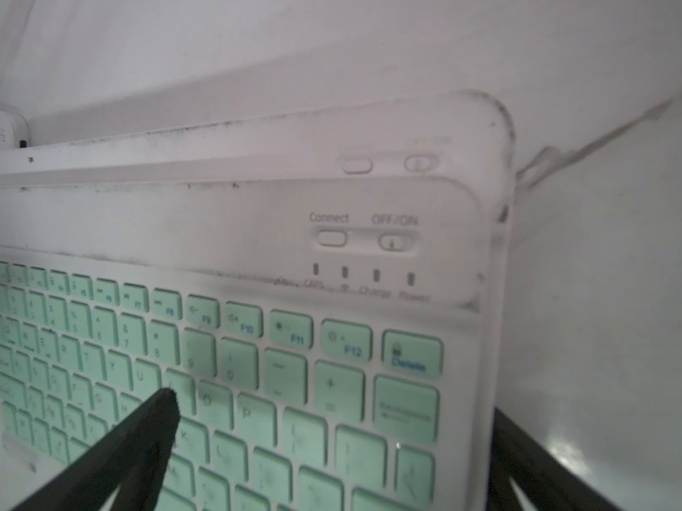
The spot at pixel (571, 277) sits 9.0 cm from the camera.
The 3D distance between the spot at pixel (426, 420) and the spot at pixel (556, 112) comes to 8.6 cm.
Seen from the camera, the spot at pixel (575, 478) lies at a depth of 6.7 cm.
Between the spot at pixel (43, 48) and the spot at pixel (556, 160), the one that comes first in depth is the spot at pixel (556, 160).
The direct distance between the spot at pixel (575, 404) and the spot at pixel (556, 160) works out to 6.8 cm.
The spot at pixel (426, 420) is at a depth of 7.6 cm.
